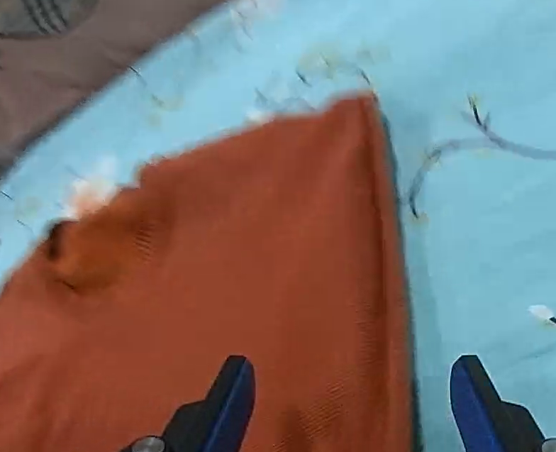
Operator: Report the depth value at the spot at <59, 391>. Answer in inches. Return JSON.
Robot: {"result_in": 10.7}
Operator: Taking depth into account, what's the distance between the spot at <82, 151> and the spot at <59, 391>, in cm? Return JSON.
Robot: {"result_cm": 24.7}
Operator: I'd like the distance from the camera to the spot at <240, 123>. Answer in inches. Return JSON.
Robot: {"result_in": 11.1}
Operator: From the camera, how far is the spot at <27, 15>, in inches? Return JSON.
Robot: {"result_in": 14.4}
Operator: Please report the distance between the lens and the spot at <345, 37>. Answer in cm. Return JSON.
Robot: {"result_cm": 25.0}
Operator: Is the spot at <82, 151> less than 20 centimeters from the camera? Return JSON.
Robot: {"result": false}
